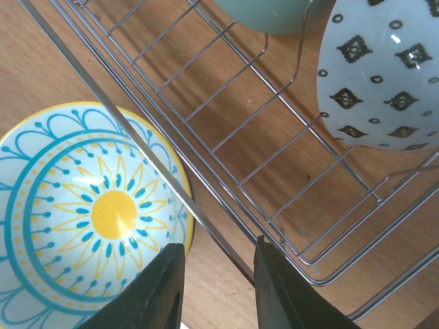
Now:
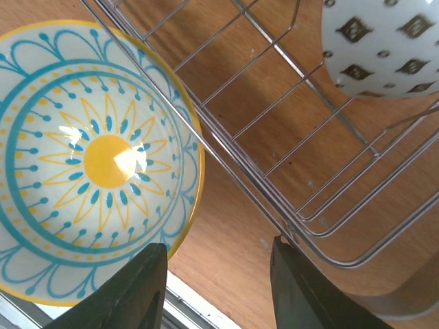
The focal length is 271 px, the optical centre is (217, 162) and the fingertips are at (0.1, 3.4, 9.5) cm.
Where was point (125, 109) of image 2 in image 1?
[134, 169]
